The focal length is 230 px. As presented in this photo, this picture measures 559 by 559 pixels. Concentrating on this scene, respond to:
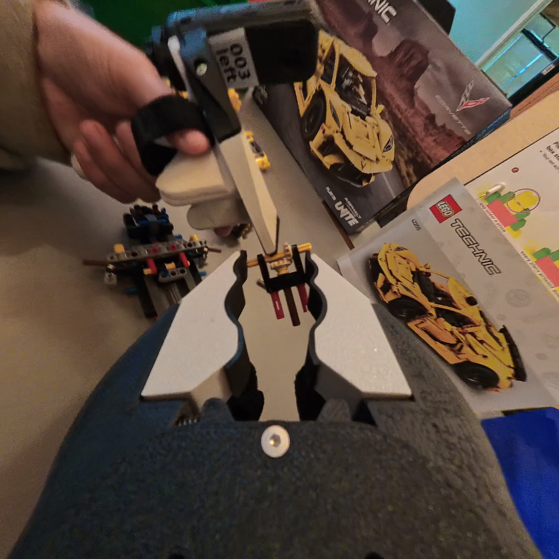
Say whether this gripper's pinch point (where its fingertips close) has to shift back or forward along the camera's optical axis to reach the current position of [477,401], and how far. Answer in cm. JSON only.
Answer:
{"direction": "forward", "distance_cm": 14.7}

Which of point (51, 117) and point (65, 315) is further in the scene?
point (65, 315)

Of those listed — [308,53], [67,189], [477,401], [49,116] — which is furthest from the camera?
[477,401]

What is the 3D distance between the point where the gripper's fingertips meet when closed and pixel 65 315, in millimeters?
168

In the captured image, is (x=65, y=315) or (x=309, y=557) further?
(x=65, y=315)

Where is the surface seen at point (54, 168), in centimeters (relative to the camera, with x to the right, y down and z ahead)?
(-21.3, -10.5, 22.2)

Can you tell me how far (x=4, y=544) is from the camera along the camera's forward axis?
12.1cm

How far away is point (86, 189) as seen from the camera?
0.230 metres

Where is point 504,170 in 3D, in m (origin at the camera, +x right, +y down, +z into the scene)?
(0.286, -0.138, 0.298)

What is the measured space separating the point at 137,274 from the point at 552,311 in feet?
1.350

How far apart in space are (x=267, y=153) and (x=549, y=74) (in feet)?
4.310

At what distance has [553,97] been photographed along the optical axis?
0.912ft

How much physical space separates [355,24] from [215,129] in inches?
16.51

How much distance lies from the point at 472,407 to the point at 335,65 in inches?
21.88

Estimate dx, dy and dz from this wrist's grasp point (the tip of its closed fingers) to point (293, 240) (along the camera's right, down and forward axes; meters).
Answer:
(0.023, -0.047, 0.217)

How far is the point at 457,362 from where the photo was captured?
30.6cm

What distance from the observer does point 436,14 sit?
4.115 ft

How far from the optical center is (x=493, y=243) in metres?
0.260

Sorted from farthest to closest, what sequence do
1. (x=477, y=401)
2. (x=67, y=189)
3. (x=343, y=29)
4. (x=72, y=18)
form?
(x=343, y=29) > (x=477, y=401) > (x=67, y=189) > (x=72, y=18)

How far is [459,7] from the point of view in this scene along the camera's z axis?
2763 mm

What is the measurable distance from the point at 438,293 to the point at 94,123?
1.234ft

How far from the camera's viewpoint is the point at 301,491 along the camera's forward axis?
0.140 ft

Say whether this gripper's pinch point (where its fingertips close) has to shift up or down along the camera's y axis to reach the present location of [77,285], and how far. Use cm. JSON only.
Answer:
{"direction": "down", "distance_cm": 2.0}

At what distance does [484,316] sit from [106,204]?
43.5 cm

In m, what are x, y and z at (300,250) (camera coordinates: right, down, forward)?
(0.013, -0.017, 0.137)

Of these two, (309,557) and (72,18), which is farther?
(72,18)

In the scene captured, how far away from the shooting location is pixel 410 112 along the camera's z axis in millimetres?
346
